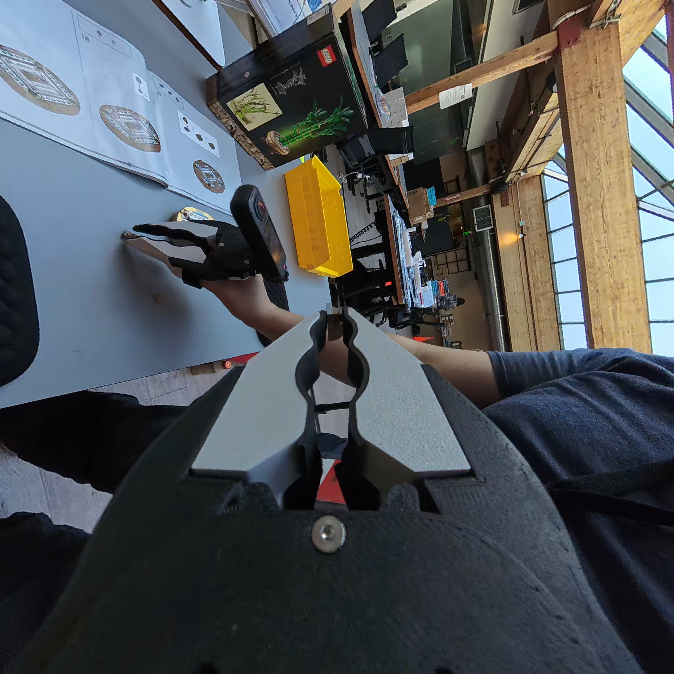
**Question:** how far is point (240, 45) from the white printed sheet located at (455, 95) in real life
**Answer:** About 4.798 metres.

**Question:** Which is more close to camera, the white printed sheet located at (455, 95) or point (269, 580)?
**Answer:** Point (269, 580).

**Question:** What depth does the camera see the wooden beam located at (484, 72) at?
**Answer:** About 3.832 metres.

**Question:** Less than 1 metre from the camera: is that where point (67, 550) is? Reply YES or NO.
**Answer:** YES.

